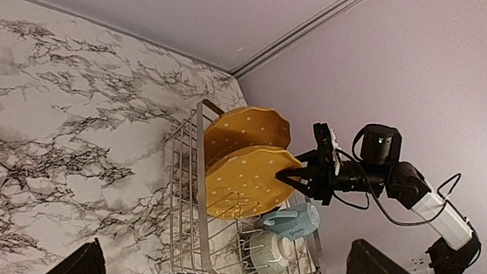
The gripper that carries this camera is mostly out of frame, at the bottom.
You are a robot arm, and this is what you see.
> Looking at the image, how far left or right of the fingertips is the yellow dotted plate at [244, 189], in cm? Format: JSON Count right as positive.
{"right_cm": 3.9}
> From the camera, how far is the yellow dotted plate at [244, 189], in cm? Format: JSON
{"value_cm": 51.9}
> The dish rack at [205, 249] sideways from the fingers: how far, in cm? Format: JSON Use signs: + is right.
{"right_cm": -2.2}
